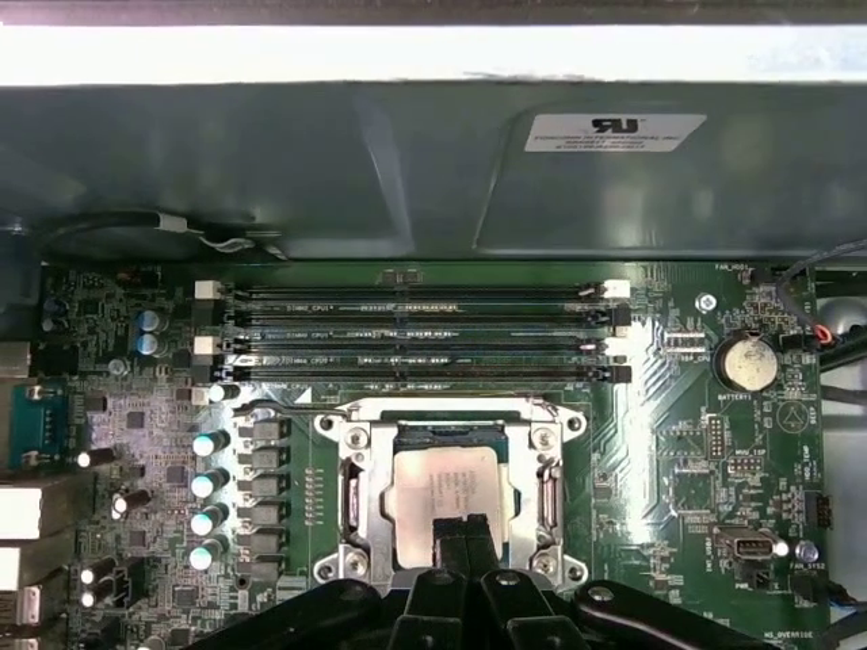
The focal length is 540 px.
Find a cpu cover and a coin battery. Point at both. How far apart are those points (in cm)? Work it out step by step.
Cpu cover: at (355, 477), depth ≈ 20.0 cm
Coin battery: at (744, 360), depth ≈ 20.0 cm
Offset across the image ≈ 15.2 cm
Depth offset = 20.0 - 20.0 = 0.0 cm
Total distance = √(offset across the image² + depth offset²) = √(15.2² + 0.0²) = 15.2 cm
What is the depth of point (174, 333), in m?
0.209
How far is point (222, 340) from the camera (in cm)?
19.6
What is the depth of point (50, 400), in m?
0.205
